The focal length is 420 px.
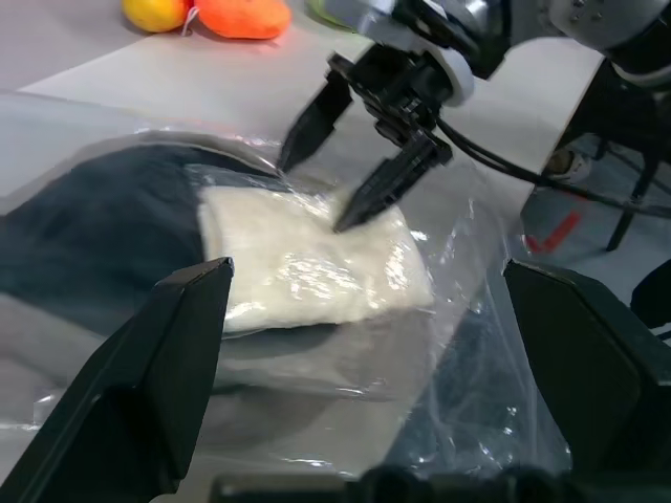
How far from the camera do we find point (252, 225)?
0.212 metres

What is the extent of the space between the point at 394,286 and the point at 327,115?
0.117 meters

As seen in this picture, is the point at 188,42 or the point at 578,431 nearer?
the point at 578,431

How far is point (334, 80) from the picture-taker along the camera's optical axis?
0.253 metres

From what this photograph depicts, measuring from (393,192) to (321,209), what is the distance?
0.137ft

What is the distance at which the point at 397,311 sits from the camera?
0.229 metres

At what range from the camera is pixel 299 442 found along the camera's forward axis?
8.36 inches

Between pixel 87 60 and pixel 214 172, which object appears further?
pixel 87 60

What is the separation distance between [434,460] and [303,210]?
0.148 m

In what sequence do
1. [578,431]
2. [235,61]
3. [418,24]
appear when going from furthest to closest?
[235,61] → [418,24] → [578,431]

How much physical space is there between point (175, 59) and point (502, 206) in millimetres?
321

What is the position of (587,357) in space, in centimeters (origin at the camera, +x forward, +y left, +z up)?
(7.0, -4.4, -1.9)

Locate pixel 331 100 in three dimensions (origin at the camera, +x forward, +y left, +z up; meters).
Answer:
(0.260, 0.001, 0.094)

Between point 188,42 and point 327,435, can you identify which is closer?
point 327,435

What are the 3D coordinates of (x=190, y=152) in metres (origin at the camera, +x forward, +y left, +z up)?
(0.249, 0.085, 0.059)

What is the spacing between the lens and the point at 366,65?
0.232 m

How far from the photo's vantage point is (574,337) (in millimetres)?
74

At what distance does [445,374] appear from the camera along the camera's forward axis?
24.1 cm

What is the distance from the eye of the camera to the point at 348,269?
22.3cm

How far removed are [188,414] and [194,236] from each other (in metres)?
0.154

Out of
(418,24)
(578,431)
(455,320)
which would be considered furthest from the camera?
(455,320)

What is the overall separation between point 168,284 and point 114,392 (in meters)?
0.024

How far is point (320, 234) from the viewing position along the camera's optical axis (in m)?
0.229
